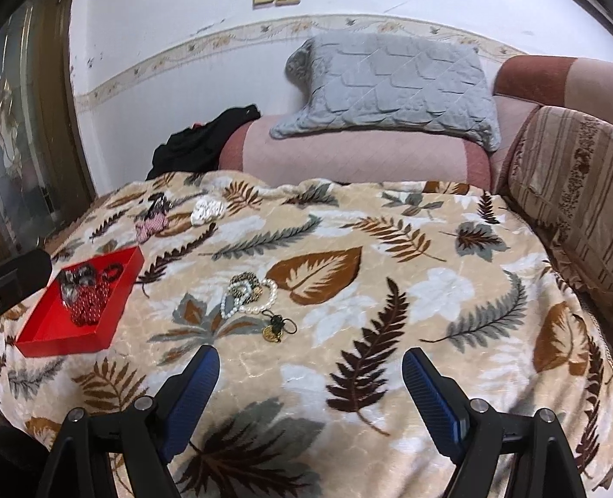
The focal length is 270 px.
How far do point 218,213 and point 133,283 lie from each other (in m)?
0.249

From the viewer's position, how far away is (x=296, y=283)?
388mm

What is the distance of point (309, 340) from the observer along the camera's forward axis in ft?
0.972

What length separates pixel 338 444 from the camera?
0.184 metres

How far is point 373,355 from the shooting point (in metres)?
0.267

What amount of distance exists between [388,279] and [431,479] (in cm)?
28.2

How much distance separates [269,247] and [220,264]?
0.301 feet

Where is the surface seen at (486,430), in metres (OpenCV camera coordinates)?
(0.053, 0.051, 0.050)

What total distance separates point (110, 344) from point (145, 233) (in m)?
0.312

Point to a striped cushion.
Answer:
(588, 186)

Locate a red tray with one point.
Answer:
[48, 328]

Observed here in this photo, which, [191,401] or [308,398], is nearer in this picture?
[191,401]

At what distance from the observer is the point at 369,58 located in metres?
0.613

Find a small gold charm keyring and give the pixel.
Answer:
(277, 326)

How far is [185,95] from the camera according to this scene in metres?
0.863

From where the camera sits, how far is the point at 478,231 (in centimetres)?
46.5

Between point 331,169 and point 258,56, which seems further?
point 258,56

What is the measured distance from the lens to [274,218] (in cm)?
55.4

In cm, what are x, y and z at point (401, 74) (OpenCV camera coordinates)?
(26.5, -50.7, 60.1)

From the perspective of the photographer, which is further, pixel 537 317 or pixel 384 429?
pixel 537 317

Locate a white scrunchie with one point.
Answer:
(205, 210)
